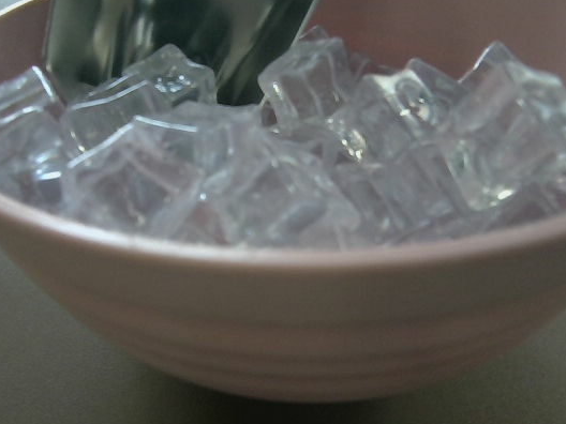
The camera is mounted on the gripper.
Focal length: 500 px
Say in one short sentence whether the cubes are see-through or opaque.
The cubes are see-through.
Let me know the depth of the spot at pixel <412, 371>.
Roughly 10.5 centimeters from the viewpoint.
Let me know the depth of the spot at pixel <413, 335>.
Maybe 9.2 centimeters.
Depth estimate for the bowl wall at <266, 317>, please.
Approximately 8.4 centimeters.
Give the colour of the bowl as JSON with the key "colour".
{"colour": "pink"}
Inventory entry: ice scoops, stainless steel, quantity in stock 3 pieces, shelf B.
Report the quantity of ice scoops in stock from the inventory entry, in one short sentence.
There are 3 pieces in stock.
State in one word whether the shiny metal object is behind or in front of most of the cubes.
Behind
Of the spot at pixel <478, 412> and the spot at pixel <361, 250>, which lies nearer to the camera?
the spot at pixel <361, 250>
